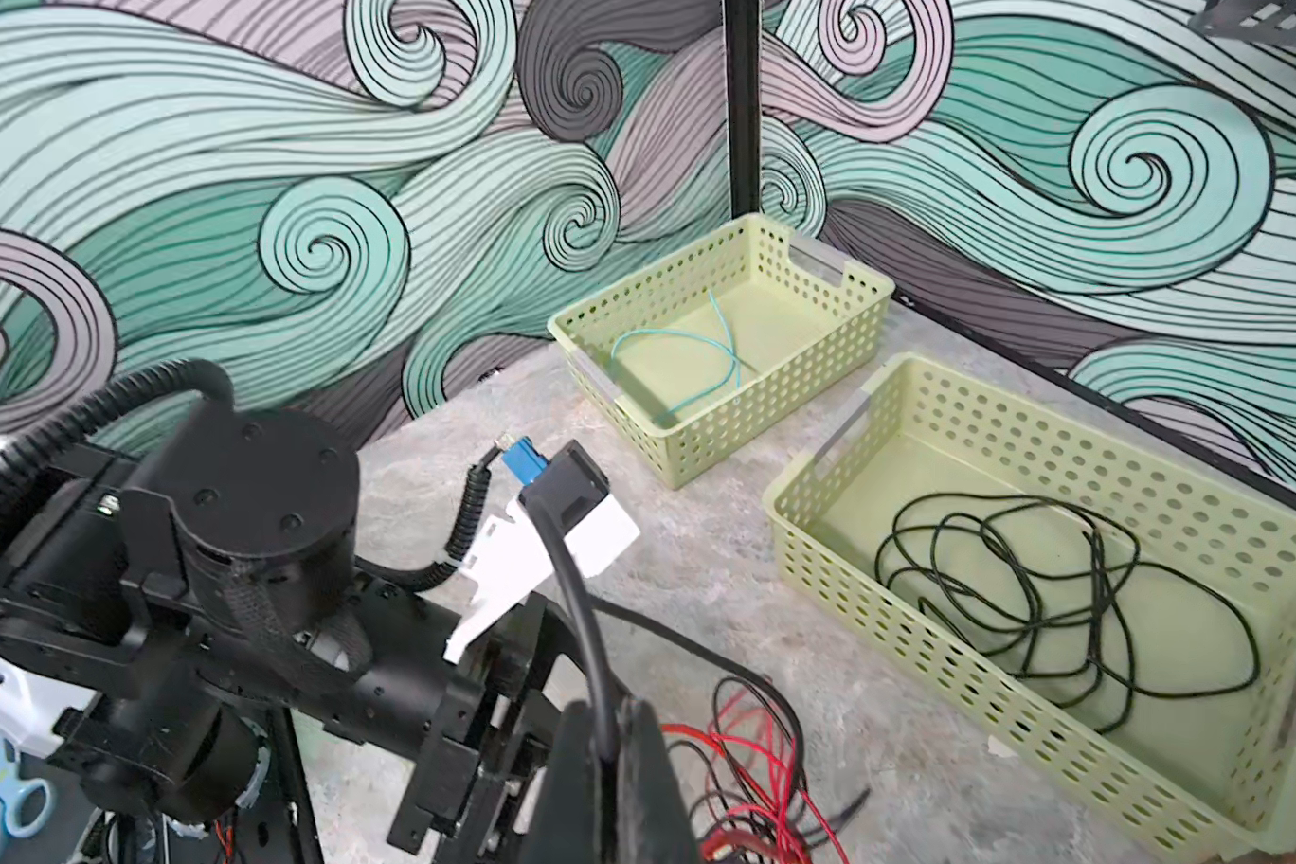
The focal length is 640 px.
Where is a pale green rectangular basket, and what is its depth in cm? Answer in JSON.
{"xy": [914, 426], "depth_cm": 58.3}
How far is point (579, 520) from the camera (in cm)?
26.4
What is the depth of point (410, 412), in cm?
75.6
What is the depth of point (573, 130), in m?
0.71
